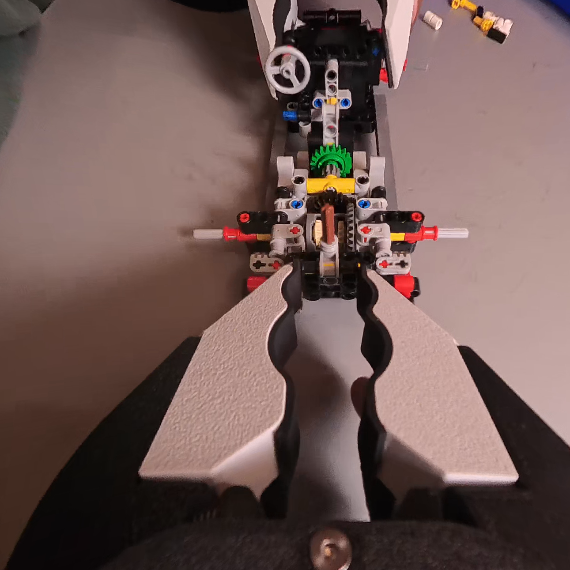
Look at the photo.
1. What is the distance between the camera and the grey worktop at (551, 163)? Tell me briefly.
Measured from the camera, the grey worktop at (551, 163) is 235 millimeters away.
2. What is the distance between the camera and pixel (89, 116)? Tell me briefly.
Measured from the camera, pixel (89, 116) is 246 millimeters away.
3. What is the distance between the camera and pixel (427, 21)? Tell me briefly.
Measured from the camera, pixel (427, 21) is 317 millimeters away.
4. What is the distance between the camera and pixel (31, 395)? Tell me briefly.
Measured from the camera, pixel (31, 395) is 160 millimeters away.
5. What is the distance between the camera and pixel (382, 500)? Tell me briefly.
Measured from the camera, pixel (382, 500) is 135 millimeters away.
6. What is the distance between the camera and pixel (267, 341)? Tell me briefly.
Measured from the camera, pixel (267, 341) is 94 millimeters away.
